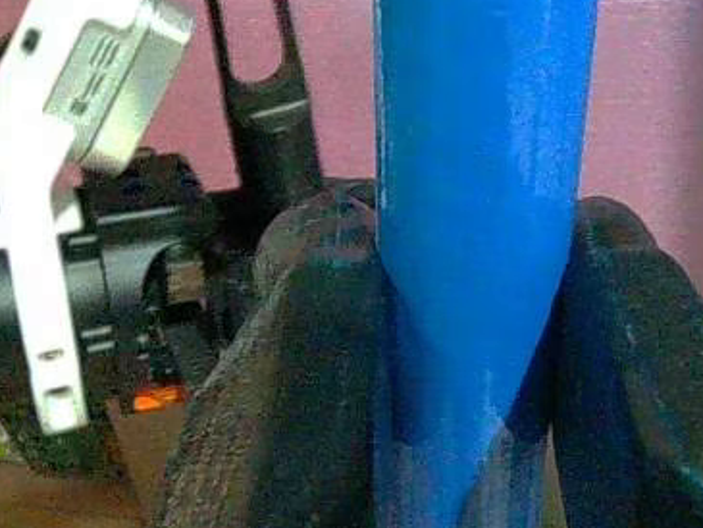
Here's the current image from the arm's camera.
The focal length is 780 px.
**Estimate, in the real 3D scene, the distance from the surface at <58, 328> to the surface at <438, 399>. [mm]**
120 mm

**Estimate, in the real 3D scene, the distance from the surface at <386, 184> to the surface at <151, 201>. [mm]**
110 mm

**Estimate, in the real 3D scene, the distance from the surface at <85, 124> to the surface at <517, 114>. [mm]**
121 mm

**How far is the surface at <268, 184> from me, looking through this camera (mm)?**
185 mm

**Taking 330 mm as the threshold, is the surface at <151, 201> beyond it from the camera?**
no

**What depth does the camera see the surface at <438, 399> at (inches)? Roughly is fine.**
3 in

